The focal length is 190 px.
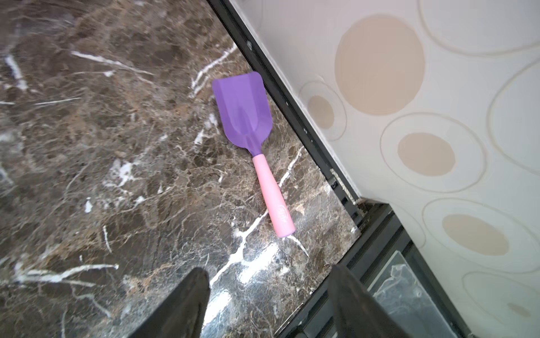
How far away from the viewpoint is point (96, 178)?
20.8cm

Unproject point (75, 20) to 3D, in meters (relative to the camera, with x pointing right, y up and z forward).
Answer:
(-0.229, 0.163, 0.223)

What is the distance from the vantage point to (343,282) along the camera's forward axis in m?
0.081

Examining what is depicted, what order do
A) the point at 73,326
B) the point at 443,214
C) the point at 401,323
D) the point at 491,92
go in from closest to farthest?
the point at 491,92 < the point at 73,326 < the point at 443,214 < the point at 401,323

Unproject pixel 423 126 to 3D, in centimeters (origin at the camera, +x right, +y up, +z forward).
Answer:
(17.3, 4.4, 21.1)

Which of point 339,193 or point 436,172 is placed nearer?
point 436,172

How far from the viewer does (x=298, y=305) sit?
0.829 feet

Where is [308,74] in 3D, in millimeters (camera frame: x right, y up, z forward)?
(62, 137, 296)

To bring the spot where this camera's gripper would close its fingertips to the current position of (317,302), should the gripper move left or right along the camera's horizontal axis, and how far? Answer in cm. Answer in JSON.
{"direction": "right", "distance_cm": 5.8}

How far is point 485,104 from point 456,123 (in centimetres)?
2.6

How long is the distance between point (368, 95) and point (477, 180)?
0.466 ft

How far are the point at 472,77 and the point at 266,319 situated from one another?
31.7cm

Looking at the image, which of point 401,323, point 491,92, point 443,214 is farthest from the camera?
point 401,323

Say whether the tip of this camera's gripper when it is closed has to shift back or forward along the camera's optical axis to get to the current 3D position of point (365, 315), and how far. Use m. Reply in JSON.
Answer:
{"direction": "back", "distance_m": 0.032}

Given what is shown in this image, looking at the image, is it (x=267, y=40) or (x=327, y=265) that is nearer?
(x=327, y=265)

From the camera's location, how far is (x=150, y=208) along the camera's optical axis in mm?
219

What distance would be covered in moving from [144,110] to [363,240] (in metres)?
0.350

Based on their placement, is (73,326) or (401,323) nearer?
(73,326)

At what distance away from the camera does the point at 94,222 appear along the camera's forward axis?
20.3 cm

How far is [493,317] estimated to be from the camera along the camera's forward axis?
28.1cm

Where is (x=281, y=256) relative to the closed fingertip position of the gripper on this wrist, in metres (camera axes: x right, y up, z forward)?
(0.016, -0.061, 0.159)

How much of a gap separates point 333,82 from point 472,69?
141 mm

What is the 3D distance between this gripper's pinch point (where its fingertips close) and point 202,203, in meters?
0.163

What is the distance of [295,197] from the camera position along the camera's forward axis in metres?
0.270

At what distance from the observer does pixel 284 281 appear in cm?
25.2

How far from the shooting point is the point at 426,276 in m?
0.320

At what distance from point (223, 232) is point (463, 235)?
0.310 metres
